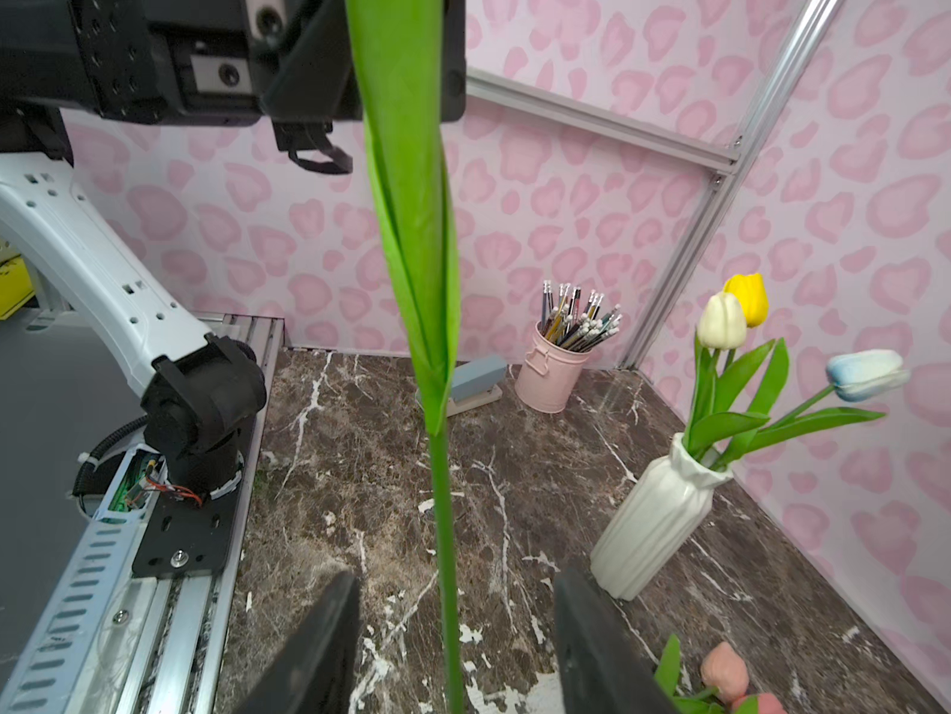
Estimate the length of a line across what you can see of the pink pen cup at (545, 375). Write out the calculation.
Real span ≈ 10.6 cm
Edges: (530, 406), (559, 347)
Span in pixels = √((559 − 530)² + (406 − 347)²) = 66 px
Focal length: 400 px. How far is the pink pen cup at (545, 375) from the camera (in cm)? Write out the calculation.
Depth = focal length × real span ÷ span in pixels = 400 × 10.6 ÷ 66 = 64.2 cm
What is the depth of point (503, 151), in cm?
62.1
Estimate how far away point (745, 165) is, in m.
0.684
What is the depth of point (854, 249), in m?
0.552
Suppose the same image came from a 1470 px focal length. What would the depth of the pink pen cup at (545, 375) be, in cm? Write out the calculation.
Depth = focal length × real span ÷ span in pixels = 1470 × 10.6 ÷ 66 = 236.1 cm
